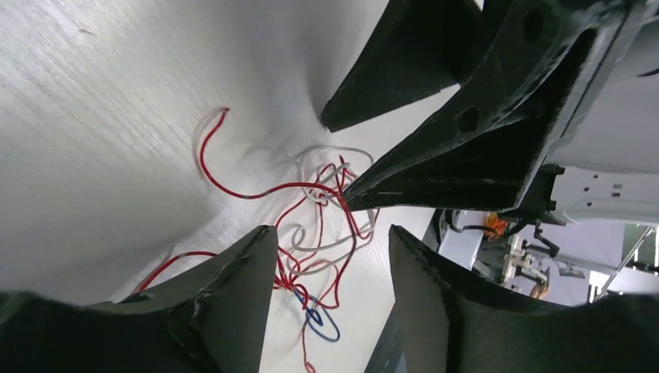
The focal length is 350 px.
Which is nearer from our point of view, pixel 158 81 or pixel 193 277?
pixel 193 277

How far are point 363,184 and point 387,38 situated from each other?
0.067 meters

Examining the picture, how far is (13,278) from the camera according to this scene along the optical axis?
0.092m

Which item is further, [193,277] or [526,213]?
[526,213]

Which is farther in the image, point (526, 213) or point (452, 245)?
point (452, 245)

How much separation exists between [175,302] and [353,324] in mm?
259

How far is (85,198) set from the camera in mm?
102

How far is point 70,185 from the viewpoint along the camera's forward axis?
9.8 centimetres

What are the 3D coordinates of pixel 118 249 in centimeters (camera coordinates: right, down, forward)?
(-7.0, 2.1, 11.4)

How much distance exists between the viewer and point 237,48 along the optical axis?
0.137 m

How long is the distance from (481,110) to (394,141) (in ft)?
0.583

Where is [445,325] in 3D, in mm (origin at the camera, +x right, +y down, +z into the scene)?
(25, 30, 72)

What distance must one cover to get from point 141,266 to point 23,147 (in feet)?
0.171

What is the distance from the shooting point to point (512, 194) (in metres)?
0.150

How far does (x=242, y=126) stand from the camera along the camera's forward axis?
0.148 metres

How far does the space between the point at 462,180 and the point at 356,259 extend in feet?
0.463

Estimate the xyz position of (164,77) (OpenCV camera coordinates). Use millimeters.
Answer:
(-55, -36, 115)

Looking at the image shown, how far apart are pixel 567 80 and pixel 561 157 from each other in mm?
722

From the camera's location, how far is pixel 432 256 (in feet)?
0.340

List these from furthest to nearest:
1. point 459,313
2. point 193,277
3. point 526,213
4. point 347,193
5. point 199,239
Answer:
point 526,213
point 347,193
point 199,239
point 193,277
point 459,313

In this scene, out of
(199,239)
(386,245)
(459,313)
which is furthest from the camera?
(386,245)

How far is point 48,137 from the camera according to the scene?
9.2 cm

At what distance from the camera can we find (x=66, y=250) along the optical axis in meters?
0.101
